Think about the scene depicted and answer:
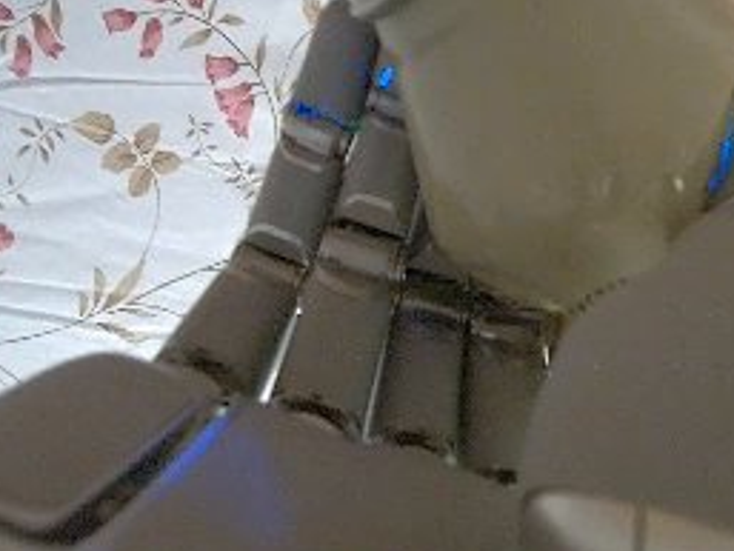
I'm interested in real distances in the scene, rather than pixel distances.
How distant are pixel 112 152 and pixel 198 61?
8.5 cm

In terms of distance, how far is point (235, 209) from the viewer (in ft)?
1.673

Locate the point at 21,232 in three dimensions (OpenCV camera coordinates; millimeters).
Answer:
(-230, -26, 451)

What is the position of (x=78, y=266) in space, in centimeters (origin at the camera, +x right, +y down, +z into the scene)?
(-20.3, -0.5, 47.3)

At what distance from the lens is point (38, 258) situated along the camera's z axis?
0.461 m

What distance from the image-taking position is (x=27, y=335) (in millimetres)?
471

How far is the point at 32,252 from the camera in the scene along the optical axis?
457 mm

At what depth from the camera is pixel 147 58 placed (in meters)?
0.455

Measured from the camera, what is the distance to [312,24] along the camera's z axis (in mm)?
498

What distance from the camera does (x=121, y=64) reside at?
0.449 m

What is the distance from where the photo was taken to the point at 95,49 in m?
0.440
